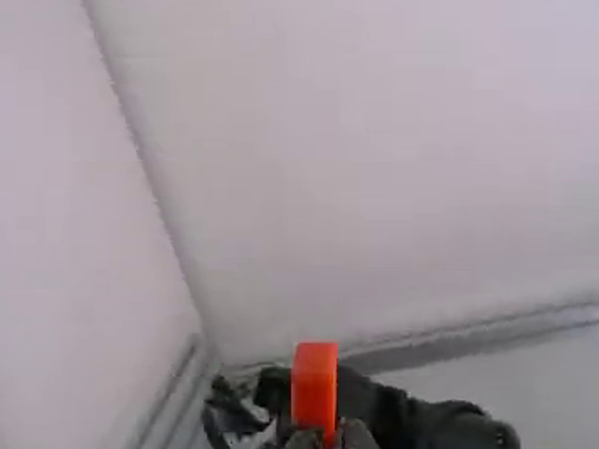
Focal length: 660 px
**How far away from the viewer does the spot at (66,443) sit? Roughly is fine.**
I'd estimate 26 inches.

**For the spot at (39,84) and the spot at (372,273), whose distance to the camera is larger?**
It's the spot at (372,273).

**Depth reading at the spot at (596,89)? Roughly is fine.**
I'd estimate 34 inches.

**Calculate the distance from the spot at (372,273) to the spot at (59,116). Roughly is fine.**
Straight line: 19 inches.

**How much is the distance from the spot at (596,89) to the spot at (408,350)? Roughly is fine.**
That's roughly 18 inches.

